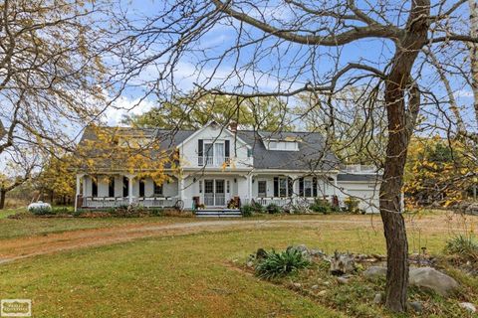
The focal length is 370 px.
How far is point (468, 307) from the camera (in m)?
5.58
